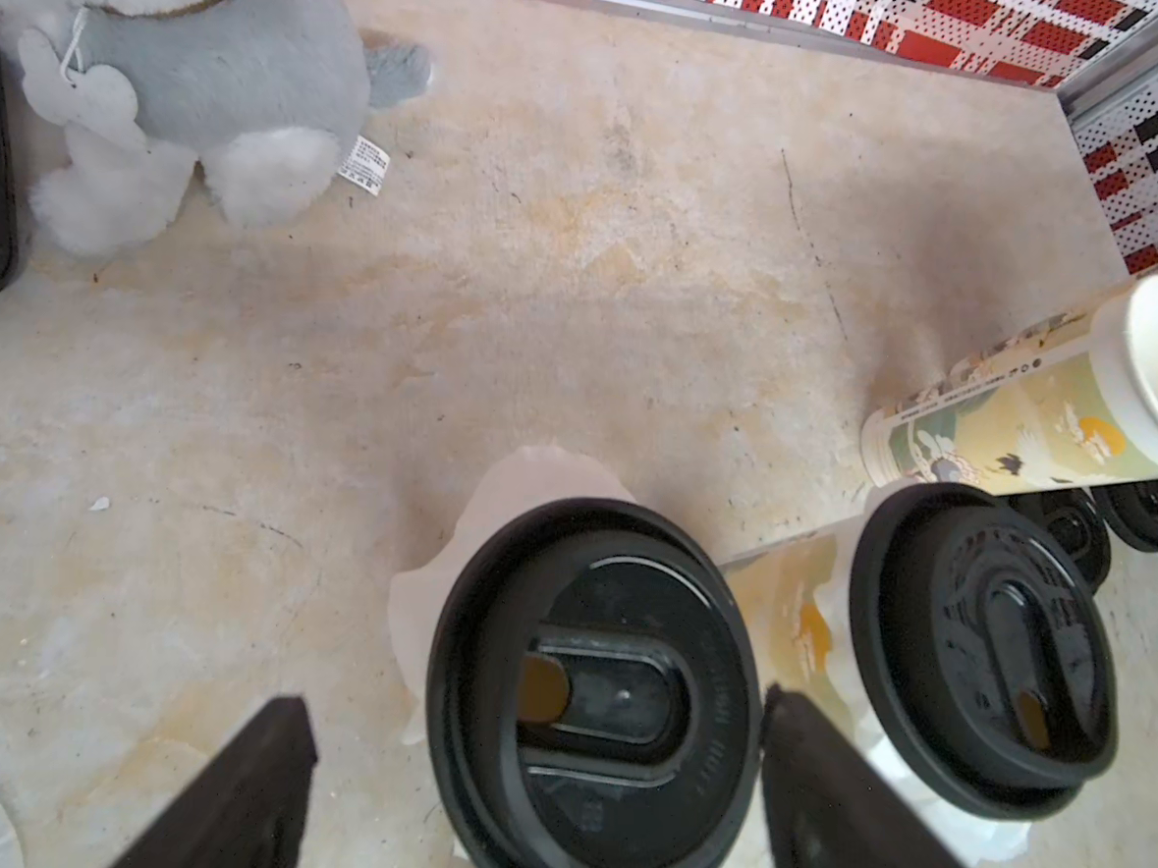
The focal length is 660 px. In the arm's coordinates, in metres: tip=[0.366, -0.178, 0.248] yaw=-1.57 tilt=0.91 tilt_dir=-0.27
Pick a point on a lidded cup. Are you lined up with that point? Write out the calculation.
Lidded cup: at (653, 588)
Going straight down, the gripper lands at: (446, 702)
Error right in the picture ≈ 0.048 m
Error up in the picture ≈ 0.023 m
Picture right, in the arm's axes = (cos(yaw), sin(yaw)) = (cos(-1.57), sin(-1.57)) = (0.001, -1.000)
Picture up, in the arm's axes = (-sin(yaw), cos(yaw)) = (1.000, 0.001)
Move = error right * picture right + error up * picture up = 0.048 * (0.001, -1.000) + 0.023 * (1.000, 0.001) = (0.023, -0.048) m
Goal = tip + move = (0.366, -0.178) + (0.023, -0.048) = (0.389, -0.226) m
Distance to move = sqrt(0.023^2 + (-0.048)^2) = 0.053 m
Lined up (within 0.02 m)? 0.053 >= 0.02, so no
